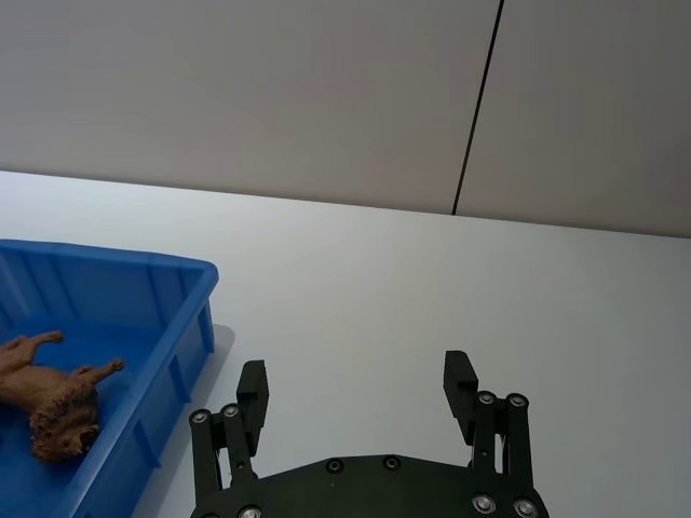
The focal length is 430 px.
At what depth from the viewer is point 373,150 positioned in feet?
1.672

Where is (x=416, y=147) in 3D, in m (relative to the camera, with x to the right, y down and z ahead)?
(0.085, -0.133, 0.503)

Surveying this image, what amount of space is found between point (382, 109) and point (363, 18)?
0.094 meters

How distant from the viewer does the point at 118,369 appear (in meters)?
0.294

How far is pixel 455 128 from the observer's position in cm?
48.6

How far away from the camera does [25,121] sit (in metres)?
0.529

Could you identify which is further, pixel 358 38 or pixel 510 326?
pixel 358 38

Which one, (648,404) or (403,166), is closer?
(648,404)

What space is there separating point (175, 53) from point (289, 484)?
0.490 meters

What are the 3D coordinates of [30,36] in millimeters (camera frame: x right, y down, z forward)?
(-350, -250, 472)

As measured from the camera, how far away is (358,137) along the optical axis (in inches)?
19.79

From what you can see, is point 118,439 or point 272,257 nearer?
point 118,439

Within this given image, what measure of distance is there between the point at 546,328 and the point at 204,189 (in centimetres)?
43.6

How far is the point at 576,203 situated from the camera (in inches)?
20.54

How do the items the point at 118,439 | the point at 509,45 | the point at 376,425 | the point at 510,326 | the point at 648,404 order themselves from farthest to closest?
the point at 509,45 → the point at 510,326 → the point at 648,404 → the point at 376,425 → the point at 118,439

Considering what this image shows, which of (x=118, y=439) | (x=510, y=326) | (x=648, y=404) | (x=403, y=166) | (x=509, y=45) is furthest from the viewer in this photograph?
(x=403, y=166)

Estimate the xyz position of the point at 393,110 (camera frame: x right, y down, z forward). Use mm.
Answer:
(56, -169, 481)

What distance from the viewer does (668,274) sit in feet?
1.514

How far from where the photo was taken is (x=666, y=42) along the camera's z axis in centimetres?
41.6

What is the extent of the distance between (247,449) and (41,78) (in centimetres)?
55.9

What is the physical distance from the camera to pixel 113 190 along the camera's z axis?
1.751ft

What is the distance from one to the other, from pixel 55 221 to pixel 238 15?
0.301 metres

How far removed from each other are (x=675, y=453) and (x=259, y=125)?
0.490 metres
